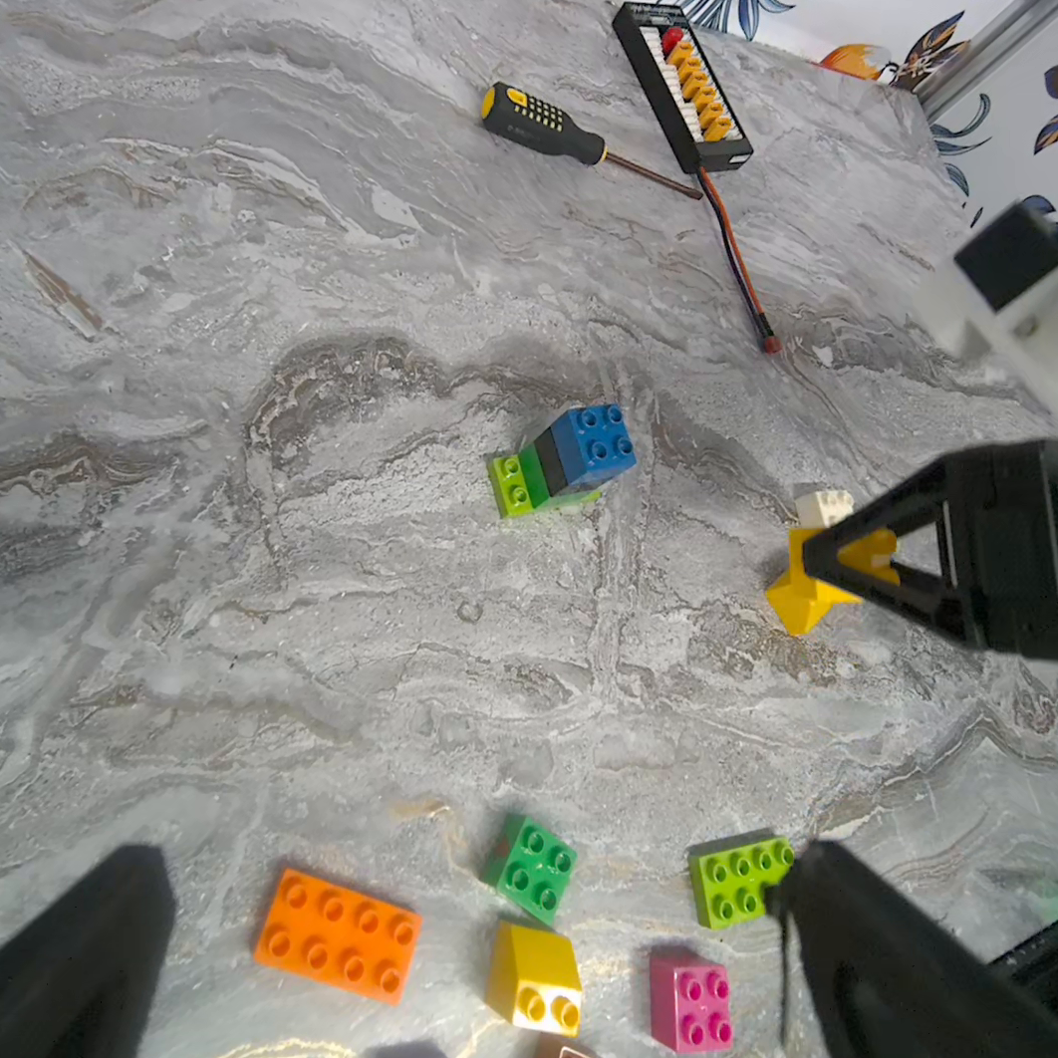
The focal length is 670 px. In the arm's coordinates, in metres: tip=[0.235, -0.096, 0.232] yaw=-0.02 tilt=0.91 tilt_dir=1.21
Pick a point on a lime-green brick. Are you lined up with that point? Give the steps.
Lime-green brick: at (733, 874)
Going straight down, the gripper lands at: (276, 815)
Gap right in the image ≈ 0.236 m
Gap up in the image ≈ -0.031 m
Image right, in the arm's axes = (cos(yaw), sin(yaw)) = (cos(-0.02), sin(-0.02)) = (1.000, -0.020)
Image up, in the arm's axes = (-sin(yaw), cos(yaw)) = (0.020, 1.000)
Move = gap right · image right + gap up · image up = 0.236 · (1.000, -0.020) + (-0.031) · (0.020, 1.000) = (0.235, -0.036) m
New position = tip + move = (0.235, -0.096) + (0.235, -0.036) = (0.470, -0.132) m
Distance to move = √(0.235² + (-0.036)²) = 0.238 m
Lined up (within 0.02 m)? 0.238 ≥ 0.02, so no
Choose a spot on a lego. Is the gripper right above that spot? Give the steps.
Lego: at (335, 936)
Going straight down, the gripper lands at: (276, 815)
Gap right in the image ≈ 0.027 m
Gap up in the image ≈ -0.043 m
Image right, in the arm's axes = (cos(yaw), sin(yaw)) = (cos(-0.02), sin(-0.02)) = (1.000, -0.020)
Image up, in the arm's axes = (-sin(yaw), cos(yaw)) = (0.020, 1.000)
Move = gap right · image right + gap up · image up = 0.027 · (1.000, -0.020) + (-0.043) · (0.020, 1.000) = (0.026, -0.044) m
New position = tip + move = (0.235, -0.096) + (0.026, -0.044) = (0.261, -0.140) m
Distance to move = √(0.026² + (-0.044)²) = 0.051 m
Lined up (within 0.02 m)? 0.051 ≥ 0.02, so no
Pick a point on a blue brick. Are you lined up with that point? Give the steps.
Blue brick: at (588, 433)
Going straight down, the gripper lands at: (276, 815)
Gap right in the image ≈ 0.128 m
Gap up in the image ≈ 0.166 m
Image right, in the arm's axes = (cos(yaw), sin(yaw)) = (cos(-0.02), sin(-0.02)) = (1.000, -0.020)
Image up, in the arm's axes = (-sin(yaw), cos(yaw)) = (0.020, 1.000)
Move = gap right · image right + gap up · image up = 0.128 · (1.000, -0.020) + 0.166 · (0.020, 1.000) = (0.131, 0.163) m
New position = tip + move = (0.235, -0.096) + (0.131, 0.163) = (0.366, 0.067) m
Distance to move = √(0.131² + 0.163²) = 0.209 m
Lined up (within 0.02 m)? 0.209 ≥ 0.02, so no
